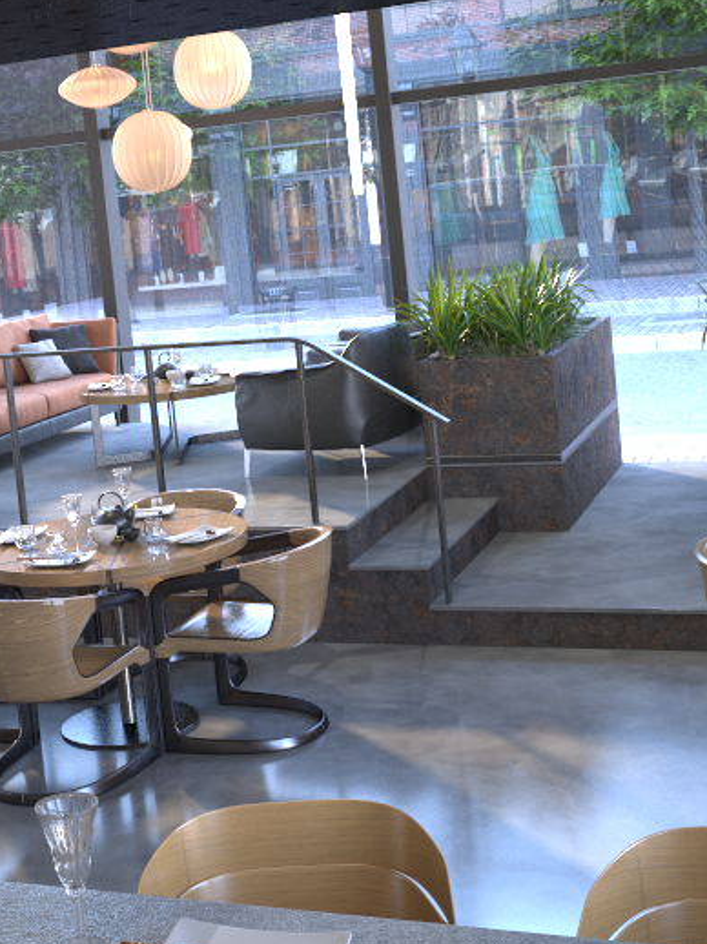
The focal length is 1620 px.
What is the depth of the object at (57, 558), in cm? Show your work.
Endpoints: (20, 561), (94, 556)
Actual size ≈ 28.1 cm
Size in pixels = √((94 - 20)² + (561 - 556)²) = 74 px
Distance = focal length × actual size / size in pixels = 1620 × 28.1 / 74 = 615.2 cm
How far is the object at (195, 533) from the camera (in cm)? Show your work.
Endpoints: (167, 544), (227, 527)
Actual size ≈ 23.8 cm
Size in pixels = √((227 - 167)² + (544 - 527)²) = 62 px
Distance = focal length × actual size / size in pixels = 1620 × 23.8 / 62 = 621.9 cm
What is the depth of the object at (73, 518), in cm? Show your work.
Endpoints: (69, 492), (78, 548)
Actual size ≈ 21.6 cm
Size in pixels = √((78 - 69)² + (548 - 492)²) = 57 px
Distance = focal length × actual size / size in pixels = 1620 × 21.6 / 57 = 613.9 cm
